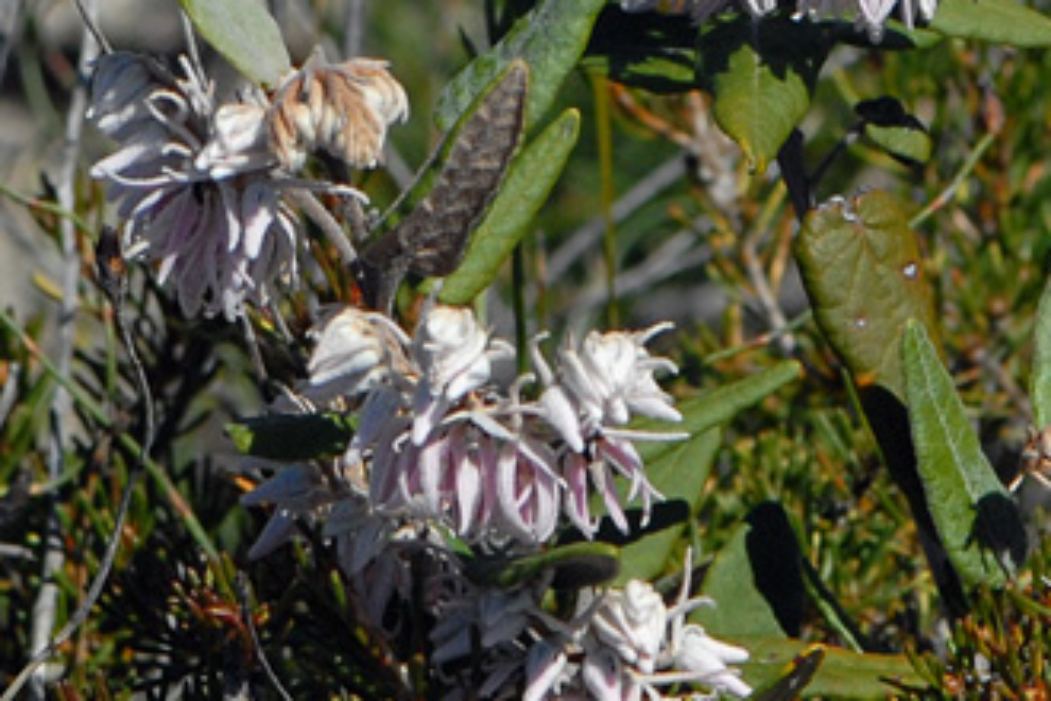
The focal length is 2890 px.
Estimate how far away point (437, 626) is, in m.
0.51
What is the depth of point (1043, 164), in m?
0.74
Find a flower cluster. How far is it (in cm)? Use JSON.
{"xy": [501, 505], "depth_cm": 45.2}
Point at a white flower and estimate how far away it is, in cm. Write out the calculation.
Position in the image: (195, 186)
Edges: (116, 55), (269, 304)
Apparent size = sqrt((269 - 116)**2 + (304 - 55)**2) = 292 px
Actual size ~ 4.7 cm
Depth = focal length * actual size / apparent size = 2890 * 4.7 / 292 = 46.5 cm
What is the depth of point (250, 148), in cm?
45.4
